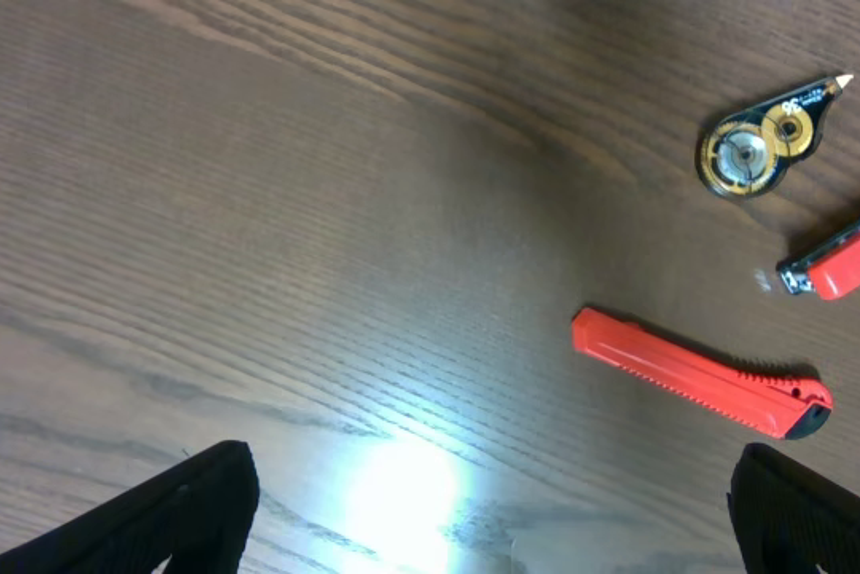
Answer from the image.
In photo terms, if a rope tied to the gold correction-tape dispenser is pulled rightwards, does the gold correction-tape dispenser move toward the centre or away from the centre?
away from the centre

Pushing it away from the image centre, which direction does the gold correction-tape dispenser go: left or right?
right

